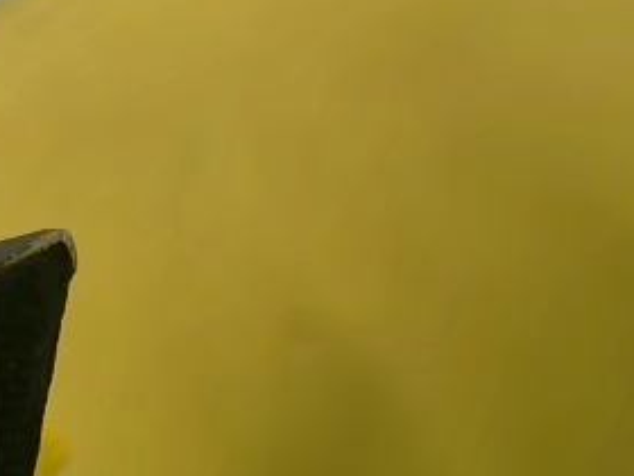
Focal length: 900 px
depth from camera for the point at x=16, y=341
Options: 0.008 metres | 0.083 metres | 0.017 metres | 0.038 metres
0.083 metres
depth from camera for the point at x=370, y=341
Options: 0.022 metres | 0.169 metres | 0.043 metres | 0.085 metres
0.169 metres
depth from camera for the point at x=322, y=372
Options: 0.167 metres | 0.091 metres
0.167 metres
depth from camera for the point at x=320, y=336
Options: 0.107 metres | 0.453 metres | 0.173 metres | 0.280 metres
0.173 metres
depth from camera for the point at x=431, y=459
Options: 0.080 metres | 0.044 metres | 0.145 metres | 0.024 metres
0.145 metres
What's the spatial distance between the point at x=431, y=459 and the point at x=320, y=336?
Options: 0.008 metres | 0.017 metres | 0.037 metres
0.037 metres
